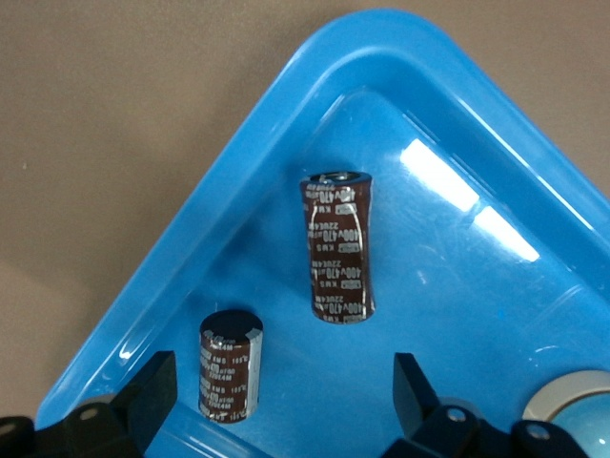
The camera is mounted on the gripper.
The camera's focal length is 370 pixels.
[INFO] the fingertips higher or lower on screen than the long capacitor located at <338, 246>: lower
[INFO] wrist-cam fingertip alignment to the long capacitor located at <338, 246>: 2.3 cm right, 5.8 cm up
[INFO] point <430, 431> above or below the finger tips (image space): below
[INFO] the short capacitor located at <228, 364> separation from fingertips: 2.6 cm
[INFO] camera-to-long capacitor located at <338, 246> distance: 14.9 cm
